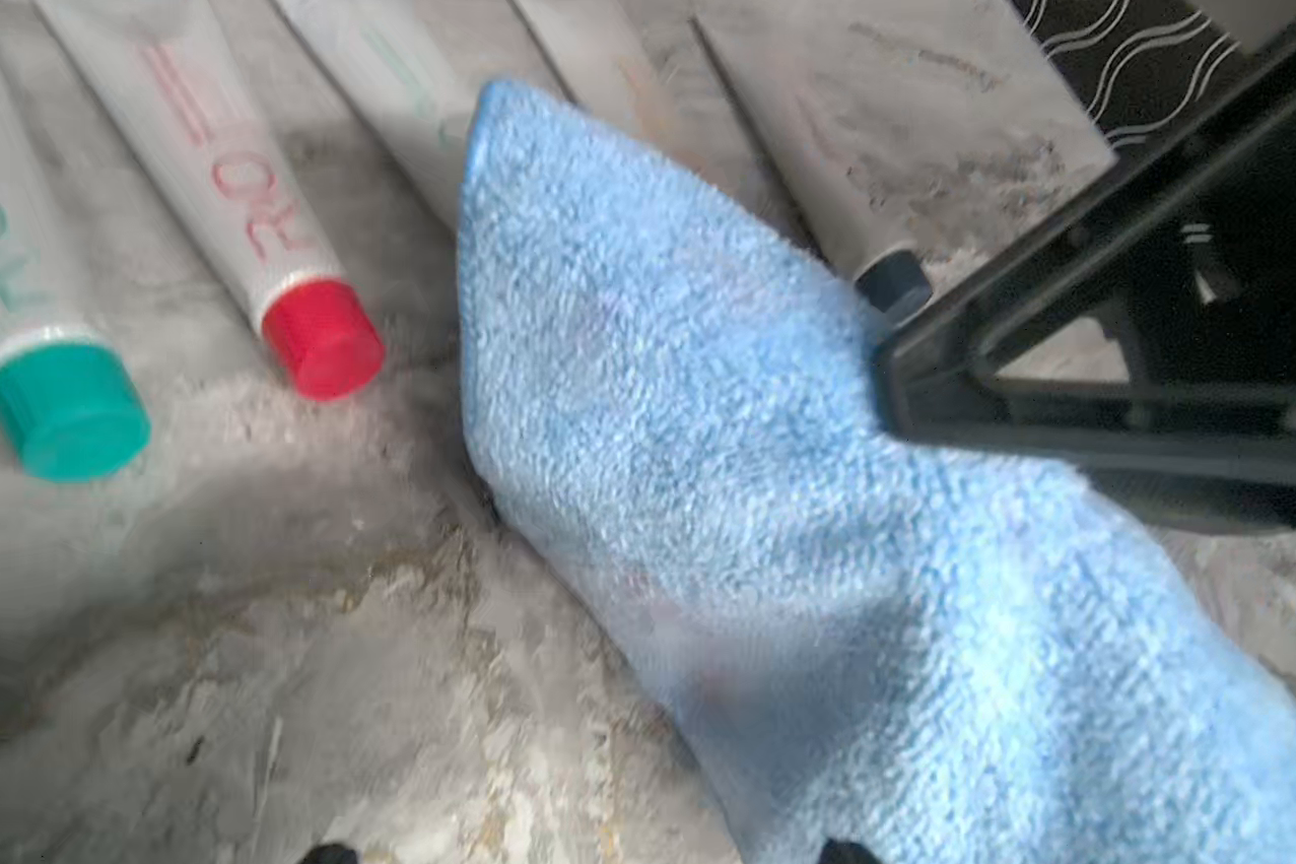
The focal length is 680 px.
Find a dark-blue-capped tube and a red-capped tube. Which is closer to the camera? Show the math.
Dark-blue-capped tube: pixel (793, 102), depth ≈ 33.1 cm
Red-capped tube: pixel (223, 154), depth ≈ 19.1 cm
Comparison: 19.1 < 33.1
Closer to the camera: red-capped tube
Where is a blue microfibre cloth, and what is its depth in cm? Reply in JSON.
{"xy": [793, 516], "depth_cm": 14.1}
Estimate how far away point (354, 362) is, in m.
0.19
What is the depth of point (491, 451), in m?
0.17
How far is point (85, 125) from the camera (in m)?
0.20
